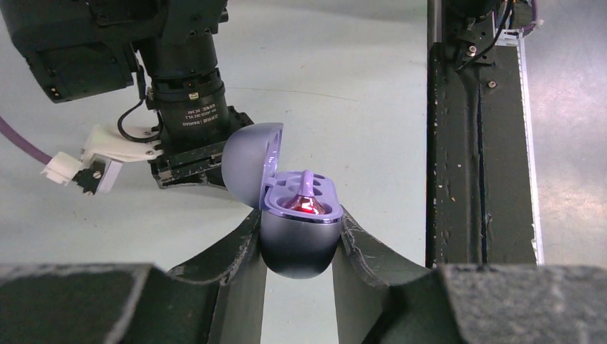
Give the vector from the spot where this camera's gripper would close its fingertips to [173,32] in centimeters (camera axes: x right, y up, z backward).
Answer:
(-8.8, 11.3, -5.7)

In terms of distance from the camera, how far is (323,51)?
0.436 m

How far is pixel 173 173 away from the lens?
263 mm

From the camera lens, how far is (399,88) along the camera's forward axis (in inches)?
16.58

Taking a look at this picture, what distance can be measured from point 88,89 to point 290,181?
183 mm

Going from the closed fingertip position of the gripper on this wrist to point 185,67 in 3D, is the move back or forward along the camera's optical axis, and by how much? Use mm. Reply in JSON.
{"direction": "forward", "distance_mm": 83}

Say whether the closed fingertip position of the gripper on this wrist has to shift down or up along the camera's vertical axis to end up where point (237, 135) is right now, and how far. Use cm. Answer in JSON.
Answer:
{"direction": "up", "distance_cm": 3.2}

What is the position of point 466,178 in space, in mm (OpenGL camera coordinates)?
(200, -7, -381)

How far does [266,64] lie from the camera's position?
42.7 centimetres

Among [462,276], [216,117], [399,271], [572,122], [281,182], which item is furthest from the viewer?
[572,122]

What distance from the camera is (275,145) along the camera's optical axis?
113 millimetres

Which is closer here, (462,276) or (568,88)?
(462,276)

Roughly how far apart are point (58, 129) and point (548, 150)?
634mm

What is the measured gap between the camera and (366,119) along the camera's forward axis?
406mm

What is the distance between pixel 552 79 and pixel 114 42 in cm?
52.2

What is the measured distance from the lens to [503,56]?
1.417 ft

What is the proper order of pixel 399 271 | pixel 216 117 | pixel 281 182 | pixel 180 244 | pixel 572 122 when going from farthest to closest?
pixel 572 122, pixel 180 244, pixel 216 117, pixel 281 182, pixel 399 271

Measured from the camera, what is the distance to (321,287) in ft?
1.130

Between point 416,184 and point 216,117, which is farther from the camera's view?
point 416,184

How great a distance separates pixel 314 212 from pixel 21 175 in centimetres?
44.6

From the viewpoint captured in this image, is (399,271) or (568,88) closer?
(399,271)

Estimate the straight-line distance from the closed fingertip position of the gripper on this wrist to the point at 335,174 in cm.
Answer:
23.8

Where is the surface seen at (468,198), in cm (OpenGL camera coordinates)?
(19.8, -3.2, -37.3)

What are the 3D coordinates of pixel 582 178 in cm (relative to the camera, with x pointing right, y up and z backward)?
(34.7, -0.7, -38.3)

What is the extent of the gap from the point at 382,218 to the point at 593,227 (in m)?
0.252

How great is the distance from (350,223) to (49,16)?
206 millimetres

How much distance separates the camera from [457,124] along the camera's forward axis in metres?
0.402
